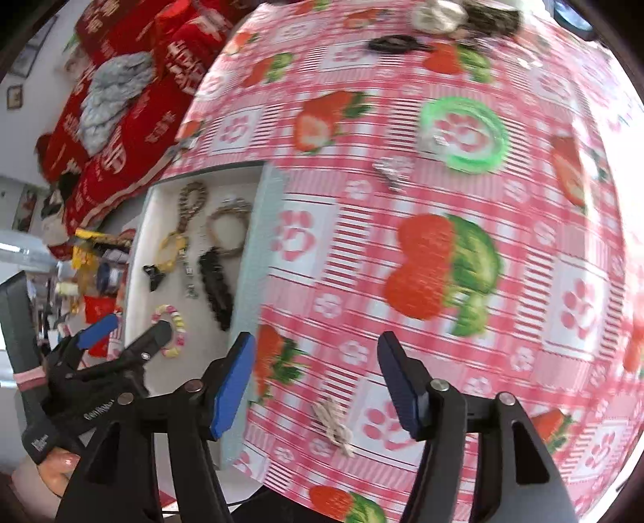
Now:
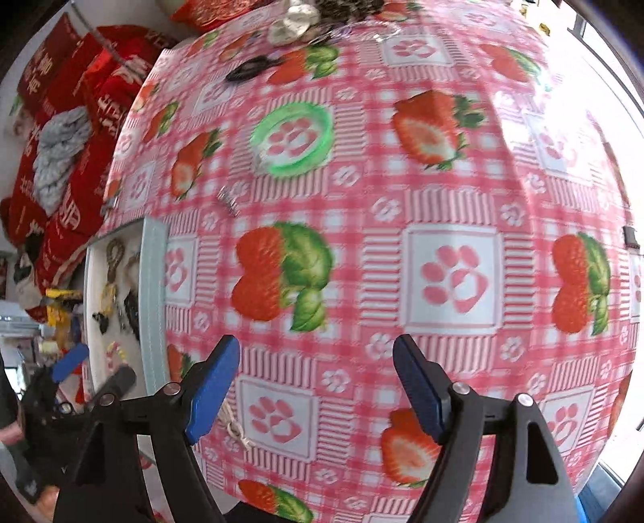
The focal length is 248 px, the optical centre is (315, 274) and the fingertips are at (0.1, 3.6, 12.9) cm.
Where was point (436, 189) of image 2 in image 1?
[578, 228]
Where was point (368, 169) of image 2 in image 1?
[532, 191]
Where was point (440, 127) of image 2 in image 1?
[581, 173]
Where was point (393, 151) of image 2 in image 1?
[550, 181]
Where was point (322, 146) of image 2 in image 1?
[501, 153]
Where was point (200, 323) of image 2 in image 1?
[326, 306]
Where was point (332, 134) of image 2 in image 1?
[505, 145]
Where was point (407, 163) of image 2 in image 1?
[561, 198]
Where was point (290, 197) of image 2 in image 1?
[463, 192]
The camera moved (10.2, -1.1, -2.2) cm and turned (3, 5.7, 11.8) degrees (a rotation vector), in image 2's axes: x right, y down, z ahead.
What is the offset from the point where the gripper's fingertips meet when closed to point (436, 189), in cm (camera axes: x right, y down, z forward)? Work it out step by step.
In image 1: (578, 228)
Lens distortion: too large to triangulate
Estimated depth: about 15.3 cm
Right of the camera: about 8.5 cm
Down from the camera: about -6.0 cm
From the fingertips = (right, down, depth) - fingertips = (8.5, -6.0, 15.3) - (0.1, 3.6, 12.9) = (8.4, -9.6, 2.4) cm
Would the fingertips close on that exact spot? no
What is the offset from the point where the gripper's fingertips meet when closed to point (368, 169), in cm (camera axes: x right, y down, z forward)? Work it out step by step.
In image 1: (532, 191)
Lens distortion: too large to triangulate
Estimated depth: about 17.2 cm
Right of the camera: about 4.0 cm
Down from the camera: about -7.9 cm
From the fingertips = (right, down, depth) - fingertips = (4.0, -7.9, 17.2) - (0.1, 3.6, 12.9) = (3.9, -11.5, 4.3) cm
Would the fingertips close on that exact spot? no
